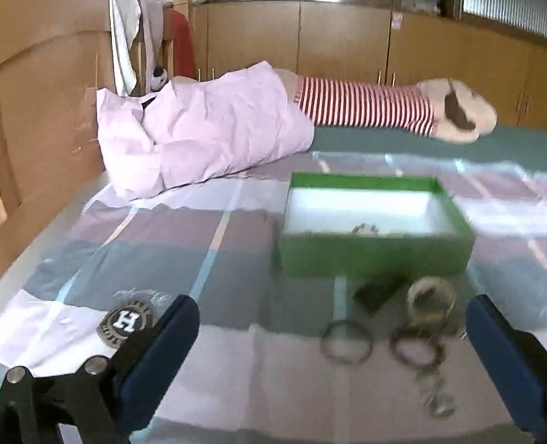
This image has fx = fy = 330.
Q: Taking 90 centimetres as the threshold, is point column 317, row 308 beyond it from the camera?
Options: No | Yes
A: No
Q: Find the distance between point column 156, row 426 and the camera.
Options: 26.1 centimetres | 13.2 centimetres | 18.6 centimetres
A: 26.1 centimetres
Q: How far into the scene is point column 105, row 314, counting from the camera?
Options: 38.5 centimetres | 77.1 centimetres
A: 38.5 centimetres
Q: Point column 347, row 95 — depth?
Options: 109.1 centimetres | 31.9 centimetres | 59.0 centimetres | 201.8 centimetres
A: 109.1 centimetres
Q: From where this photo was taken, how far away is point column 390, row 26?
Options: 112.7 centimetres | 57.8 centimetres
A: 112.7 centimetres
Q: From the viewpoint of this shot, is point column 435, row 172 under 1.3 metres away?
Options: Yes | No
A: Yes
